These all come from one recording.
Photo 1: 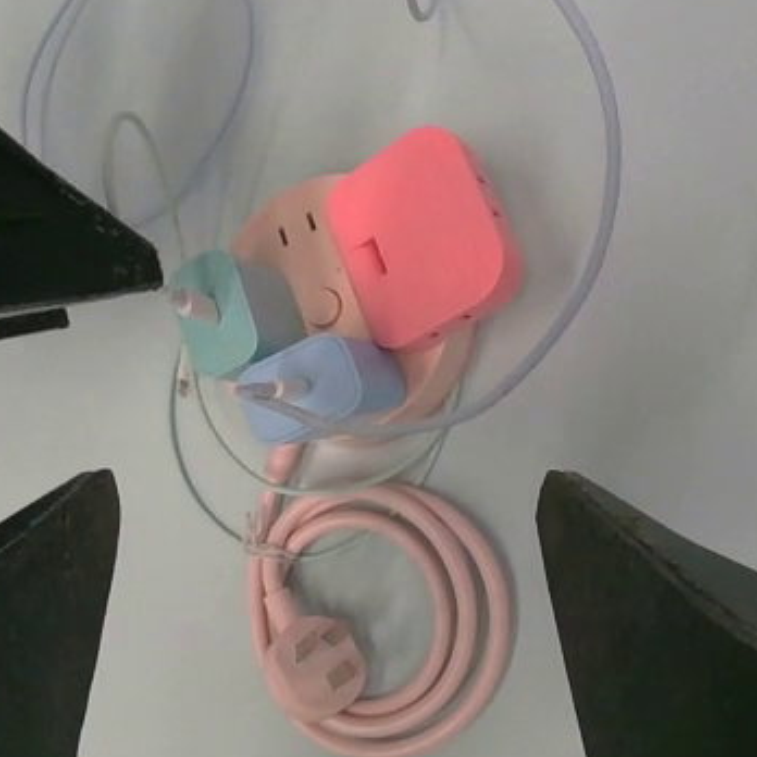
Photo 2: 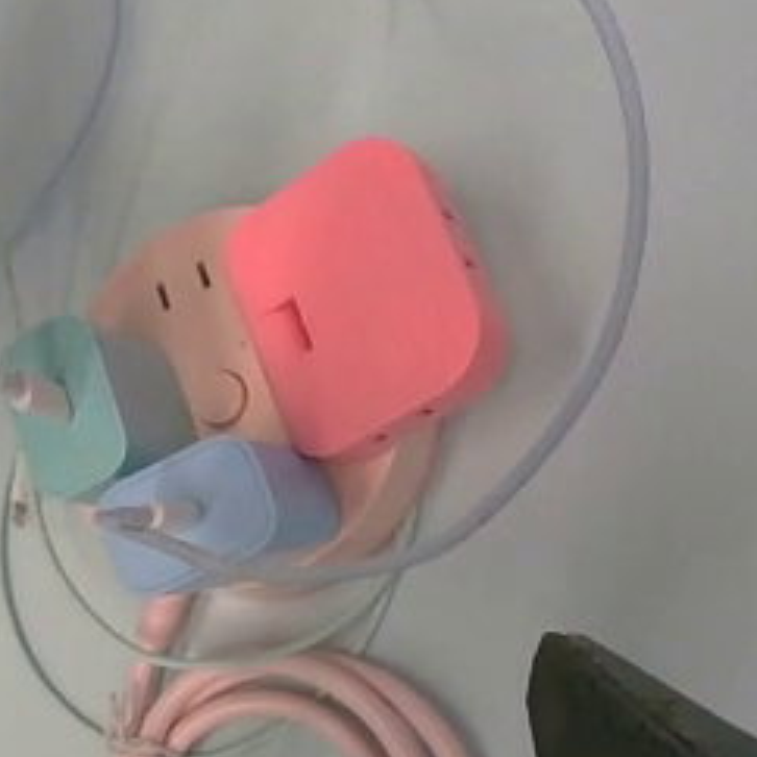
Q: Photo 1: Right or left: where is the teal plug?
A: left
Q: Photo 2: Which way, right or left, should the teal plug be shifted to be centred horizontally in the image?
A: right
